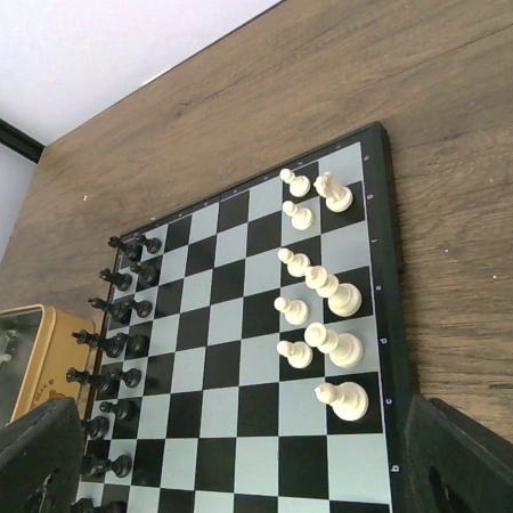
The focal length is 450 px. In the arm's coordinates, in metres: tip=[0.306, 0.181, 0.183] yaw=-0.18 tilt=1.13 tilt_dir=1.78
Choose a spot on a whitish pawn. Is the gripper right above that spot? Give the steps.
Whitish pawn: at (300, 185)
Spot straight below the gripper: (467, 487)
Gap right in the picture ≈ -0.057 m
Gap up in the picture ≈ 0.196 m
Picture right, in the arm's axes = (cos(yaw), sin(yaw)) = (cos(-0.18), sin(-0.18)) = (0.984, -0.179)
Picture up, in the arm's axes = (-sin(yaw), cos(yaw)) = (0.179, 0.984)
Move = gap right × picture right + gap up × picture up = -0.057 × (0.984, -0.179) + 0.196 × (0.179, 0.984) = (-0.021, 0.203) m
Target = tip + move = (0.306, 0.181) + (-0.021, 0.203) = (0.285, 0.384) m
Length of the move = √((-0.021)² + 0.203²) = 0.204 m
Lined up (within 0.02 m)? 0.204 ≥ 0.02, so no
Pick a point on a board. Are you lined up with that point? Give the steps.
Board: at (231, 441)
Spot straight below the gripper: (467, 487)
Gap right in the picture ≈ -0.129 m
Gap up in the picture ≈ 0.031 m
Picture right, in the arm's axes = (cos(yaw), sin(yaw)) = (cos(-0.18), sin(-0.18)) = (0.984, -0.179)
Picture up, in the arm's axes = (-sin(yaw), cos(yaw)) = (0.179, 0.984)
Move = gap right × picture right + gap up × picture up = -0.129 × (0.984, -0.179) + 0.031 × (0.179, 0.984) = (-0.121, 0.054) m
Target = tip + move = (0.306, 0.181) + (-0.121, 0.054) = (0.185, 0.235) m
Length of the move = √((-0.121)² + 0.054²) = 0.133 m
Lined up (within 0.02 m)? 0.133 ≥ 0.02, so no
